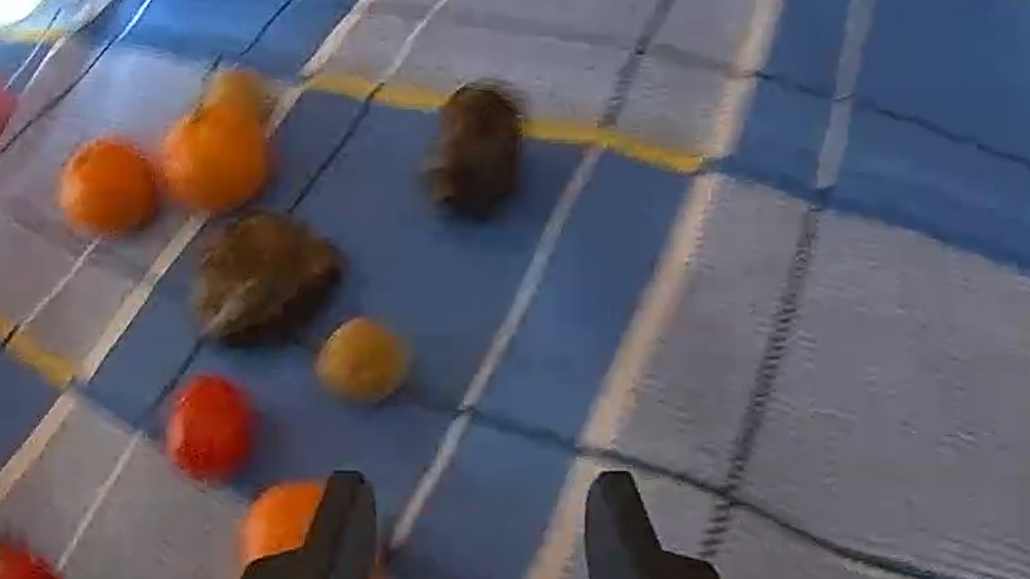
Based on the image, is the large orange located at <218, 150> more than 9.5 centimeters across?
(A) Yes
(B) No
B
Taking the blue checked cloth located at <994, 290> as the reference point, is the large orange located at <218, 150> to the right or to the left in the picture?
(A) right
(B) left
B
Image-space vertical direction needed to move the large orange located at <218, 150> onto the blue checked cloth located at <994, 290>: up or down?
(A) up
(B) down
B
